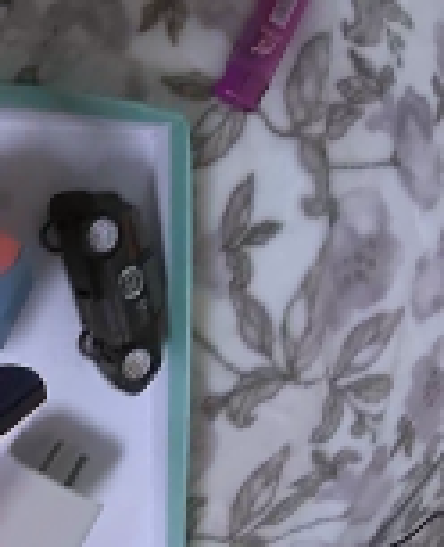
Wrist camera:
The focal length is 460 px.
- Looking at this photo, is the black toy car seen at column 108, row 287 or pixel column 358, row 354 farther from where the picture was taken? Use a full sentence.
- Looking at the black toy car seen at column 108, row 287 and pixel column 358, row 354, the one further back is pixel column 358, row 354.
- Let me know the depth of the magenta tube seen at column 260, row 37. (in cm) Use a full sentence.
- The distance from the camera to the magenta tube seen at column 260, row 37 is 17.5 cm.
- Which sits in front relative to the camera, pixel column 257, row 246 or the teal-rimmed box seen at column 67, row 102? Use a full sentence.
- Weighing pixel column 257, row 246 against the teal-rimmed box seen at column 67, row 102 for camera distance, the nearer is the teal-rimmed box seen at column 67, row 102.
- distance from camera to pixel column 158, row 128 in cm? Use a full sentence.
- The image puts pixel column 158, row 128 at a depth of 15.7 cm.
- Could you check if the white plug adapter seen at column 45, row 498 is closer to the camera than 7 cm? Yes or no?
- no
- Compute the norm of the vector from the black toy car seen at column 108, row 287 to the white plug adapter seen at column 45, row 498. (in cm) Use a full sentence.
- The black toy car seen at column 108, row 287 and the white plug adapter seen at column 45, row 498 sit about 8.6 cm from each other.
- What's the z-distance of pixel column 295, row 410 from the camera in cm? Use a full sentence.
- Pixel column 295, row 410 has a depth from the camera of 22.5 cm.
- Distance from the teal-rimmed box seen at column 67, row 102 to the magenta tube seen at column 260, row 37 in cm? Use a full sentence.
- The actual distance between the magenta tube seen at column 260, row 37 and the teal-rimmed box seen at column 67, row 102 is close to 9.3 cm.
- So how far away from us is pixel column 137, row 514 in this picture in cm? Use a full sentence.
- Looking through the camera, pixel column 137, row 514 is about 19.4 cm away.
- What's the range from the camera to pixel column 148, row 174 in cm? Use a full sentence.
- From where the picture was taken, pixel column 148, row 174 is about 16.9 cm away.
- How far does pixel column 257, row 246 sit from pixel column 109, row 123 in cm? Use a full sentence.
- distance from pixel column 109, row 123 to pixel column 257, row 246 is roughly 8.3 cm
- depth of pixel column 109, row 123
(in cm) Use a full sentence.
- The distance between the lens and pixel column 109, row 123 is 15.4 cm.
